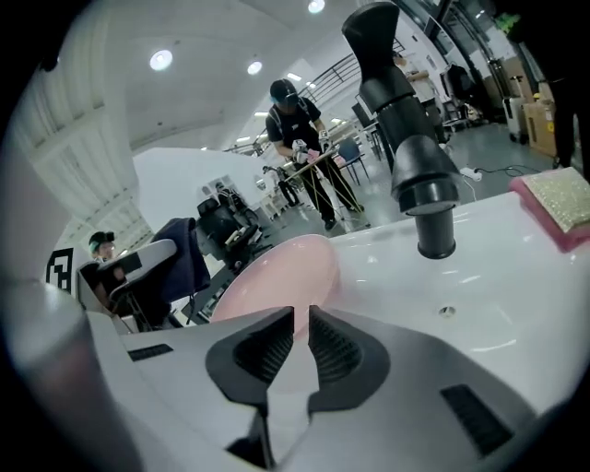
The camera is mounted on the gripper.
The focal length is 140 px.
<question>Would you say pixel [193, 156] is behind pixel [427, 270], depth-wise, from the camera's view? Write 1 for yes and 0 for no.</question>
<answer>1</answer>
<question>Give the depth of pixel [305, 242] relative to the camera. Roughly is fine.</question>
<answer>0.3 meters</answer>
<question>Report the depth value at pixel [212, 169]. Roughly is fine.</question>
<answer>3.1 meters</answer>
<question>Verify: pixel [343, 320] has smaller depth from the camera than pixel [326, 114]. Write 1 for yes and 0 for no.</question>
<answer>1</answer>
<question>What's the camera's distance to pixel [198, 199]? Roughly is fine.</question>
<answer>2.6 meters</answer>
